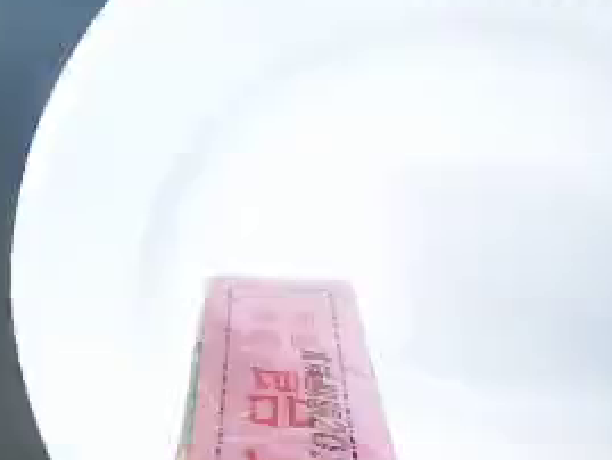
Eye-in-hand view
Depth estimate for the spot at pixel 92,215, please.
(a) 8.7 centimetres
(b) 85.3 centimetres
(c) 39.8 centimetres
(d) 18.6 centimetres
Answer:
d
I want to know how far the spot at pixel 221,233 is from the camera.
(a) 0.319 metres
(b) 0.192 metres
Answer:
b
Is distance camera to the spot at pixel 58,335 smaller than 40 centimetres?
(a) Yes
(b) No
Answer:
a
